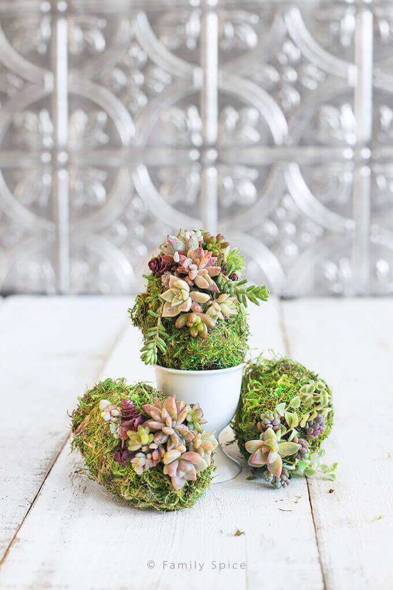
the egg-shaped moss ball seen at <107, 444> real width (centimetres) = 8.3
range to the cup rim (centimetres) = 55.4
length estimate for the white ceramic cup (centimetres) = 6.7
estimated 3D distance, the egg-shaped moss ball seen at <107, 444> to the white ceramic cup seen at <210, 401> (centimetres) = 6.7
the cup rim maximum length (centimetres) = 5.4
